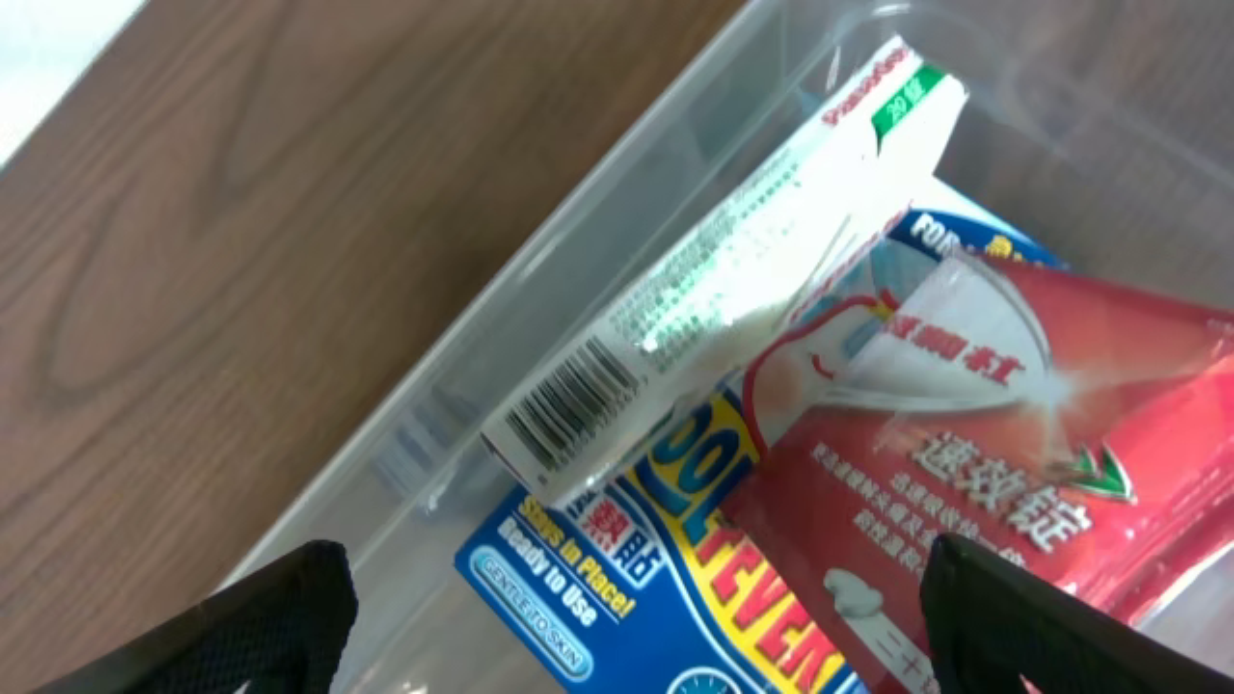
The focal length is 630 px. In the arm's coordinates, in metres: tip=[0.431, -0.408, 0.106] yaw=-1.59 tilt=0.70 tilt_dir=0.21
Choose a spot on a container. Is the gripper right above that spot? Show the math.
Container: at (1090, 153)
Spot straight below the gripper: (670, 534)
Error right in the image ≈ 0.134 m
Error up in the image ≈ 0.119 m
Image right, in the arm's axes = (cos(yaw), sin(yaw)) = (cos(-1.59), sin(-1.59)) = (-0.019, -1.000)
Image up, in the arm's axes = (-sin(yaw), cos(yaw)) = (1.000, -0.019)
Move = error right * image right + error up * image up = 0.134 * (-0.019, -1.000) + 0.119 * (1.000, -0.019) = (0.116, -0.136) m
New position = tip + move = (0.431, -0.408) + (0.116, -0.136) = (0.547, -0.544) m
Distance to move = sqrt(0.116^2 + (-0.136)^2) = 0.179 m
Lined up (within 0.02 m)? 0.179 >= 0.02, so no
